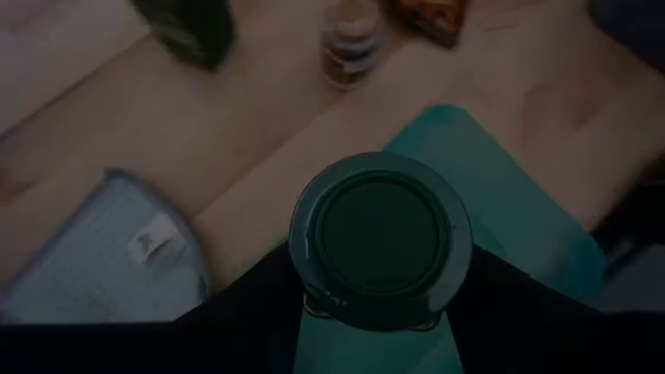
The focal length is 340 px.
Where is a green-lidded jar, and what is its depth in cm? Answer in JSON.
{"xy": [379, 235], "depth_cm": 7.6}
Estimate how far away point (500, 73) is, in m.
0.27
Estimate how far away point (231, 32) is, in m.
0.25
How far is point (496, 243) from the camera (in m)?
0.24
